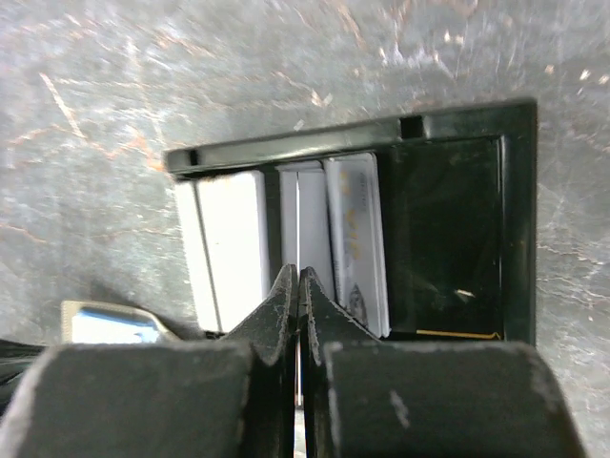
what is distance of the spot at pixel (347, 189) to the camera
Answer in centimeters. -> About 17.2 cm from the camera.
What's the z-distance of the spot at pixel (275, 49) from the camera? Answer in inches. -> Estimated at 8.3 in.
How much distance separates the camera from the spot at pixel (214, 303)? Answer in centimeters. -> Close to 20.0 cm.
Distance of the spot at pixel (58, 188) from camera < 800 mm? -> yes
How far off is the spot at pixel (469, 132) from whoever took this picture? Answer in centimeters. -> Maybe 11.1 cm.
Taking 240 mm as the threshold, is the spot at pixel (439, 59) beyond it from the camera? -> no
